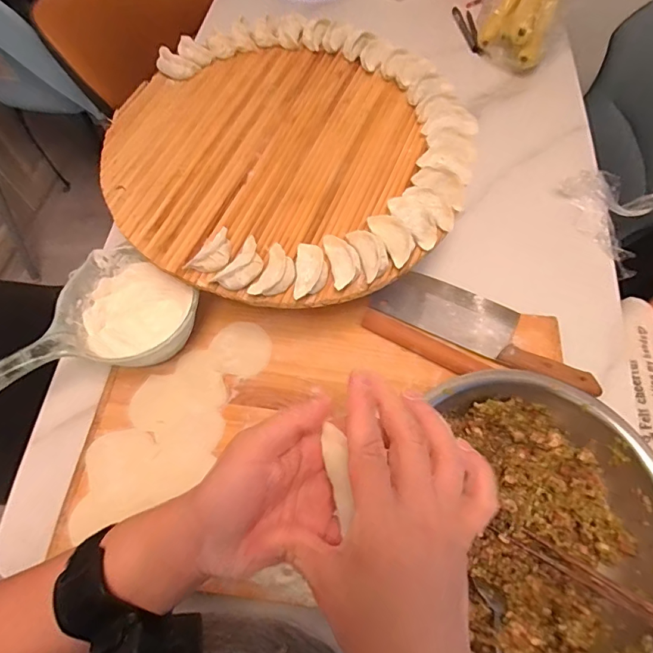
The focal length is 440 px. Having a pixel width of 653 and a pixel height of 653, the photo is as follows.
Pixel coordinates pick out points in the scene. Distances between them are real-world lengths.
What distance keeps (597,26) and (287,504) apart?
1.02 meters

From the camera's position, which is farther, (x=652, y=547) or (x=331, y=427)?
(x=652, y=547)

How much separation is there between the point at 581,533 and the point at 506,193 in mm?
510

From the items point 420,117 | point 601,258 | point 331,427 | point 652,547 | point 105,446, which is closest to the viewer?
point 331,427

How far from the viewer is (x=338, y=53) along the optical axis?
63.3 centimetres

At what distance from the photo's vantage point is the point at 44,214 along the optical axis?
1.51 metres

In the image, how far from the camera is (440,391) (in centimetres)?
47.6

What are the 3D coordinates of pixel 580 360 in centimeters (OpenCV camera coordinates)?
(34.2, 4.6, 59.0)

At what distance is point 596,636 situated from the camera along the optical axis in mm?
416

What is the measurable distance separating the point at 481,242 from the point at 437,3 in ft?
2.13

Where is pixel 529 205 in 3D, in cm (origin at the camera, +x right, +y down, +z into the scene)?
(33.0, -19.6, 71.4)

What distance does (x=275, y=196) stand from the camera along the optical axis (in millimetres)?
530

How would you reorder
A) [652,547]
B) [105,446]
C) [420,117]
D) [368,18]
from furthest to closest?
[368,18]
[420,117]
[105,446]
[652,547]

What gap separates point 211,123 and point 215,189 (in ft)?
0.38

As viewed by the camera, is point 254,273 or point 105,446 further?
point 105,446

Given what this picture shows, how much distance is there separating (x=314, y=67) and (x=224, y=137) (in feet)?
0.60

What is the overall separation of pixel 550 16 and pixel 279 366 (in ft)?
2.40

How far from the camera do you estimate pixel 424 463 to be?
0.23 meters

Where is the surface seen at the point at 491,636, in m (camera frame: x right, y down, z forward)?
(0.156, 0.293, 0.415)

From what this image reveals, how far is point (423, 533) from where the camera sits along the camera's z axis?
0.22m

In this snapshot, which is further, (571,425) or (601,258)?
(601,258)

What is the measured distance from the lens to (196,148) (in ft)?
1.85

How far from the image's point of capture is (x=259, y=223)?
1.683 ft
